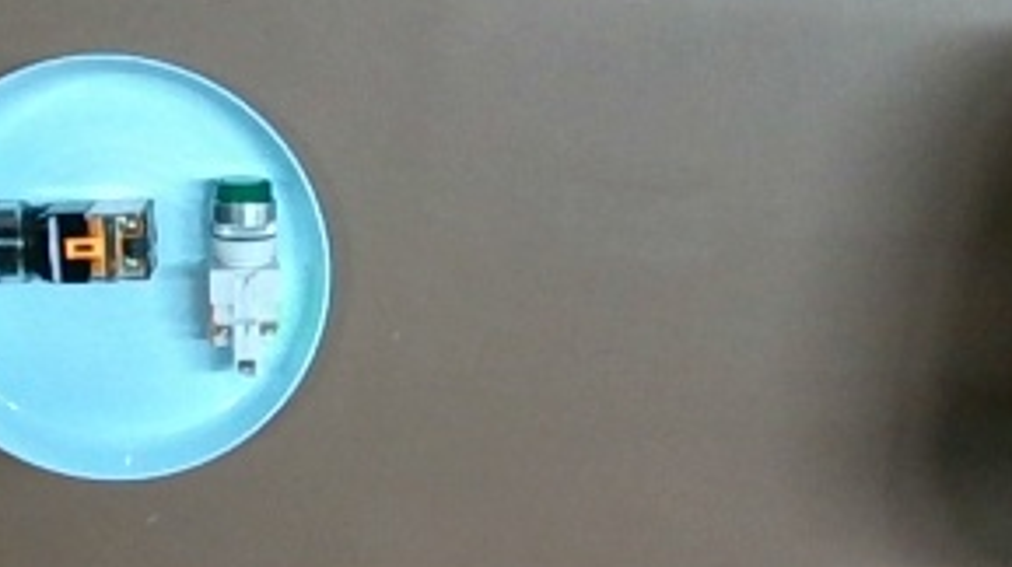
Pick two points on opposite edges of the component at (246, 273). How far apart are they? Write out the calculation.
True size ~ 8.0 cm
Opposite edges: (246, 180), (246, 372)
Apparent size = 372 - 180 = 192 px
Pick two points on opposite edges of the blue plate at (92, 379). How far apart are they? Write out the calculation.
True size ~ 18.3 cm
Opposite edges: (108, 57), (108, 477)
Apparent size = 477 - 57 = 420 px
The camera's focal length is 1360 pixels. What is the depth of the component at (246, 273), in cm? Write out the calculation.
Depth = focal length * true size / apparent size = 1360 * 8.0 / 192 = 56.7 cm
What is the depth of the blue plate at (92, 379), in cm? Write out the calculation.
Depth = focal length * true size / apparent size = 1360 * 18.3 / 420 = 59.3 cm
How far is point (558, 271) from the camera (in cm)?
60.1
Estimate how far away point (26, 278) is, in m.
0.567
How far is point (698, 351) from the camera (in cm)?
61.4
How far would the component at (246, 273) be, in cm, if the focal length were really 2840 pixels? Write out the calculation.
Depth = focal length * true size / apparent size = 2840 * 8.0 / 192 = 118.3 cm
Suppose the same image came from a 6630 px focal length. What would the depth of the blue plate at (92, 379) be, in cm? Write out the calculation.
Depth = focal length * true size / apparent size = 6630 * 18.3 / 420 = 288.9 cm
